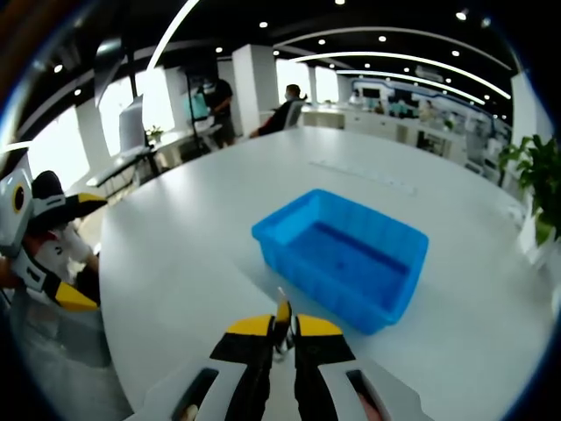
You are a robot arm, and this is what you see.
<question>Tell me how far into the scene the spot at pixel [408, 356] sits, measured from the camera. In cm, please.</question>
<answer>11.5</answer>
<question>Compared with the spot at pixel [195, 225], is the spot at pixel [407, 139] closer to the camera? Reply YES or NO.</question>
<answer>NO</answer>
<question>Looking at this photo, is the spot at pixel [415, 249] farther from the camera than the spot at pixel [420, 179]? Reply YES or NO.</question>
<answer>NO</answer>
<question>What depth would a depth sensor at the camera report for the spot at pixel [387, 282]? In cm, please.</question>
<answer>18.7</answer>
<question>Camera distance of the spot at pixel [217, 179]? In cm, please.</question>
<answer>47.3</answer>
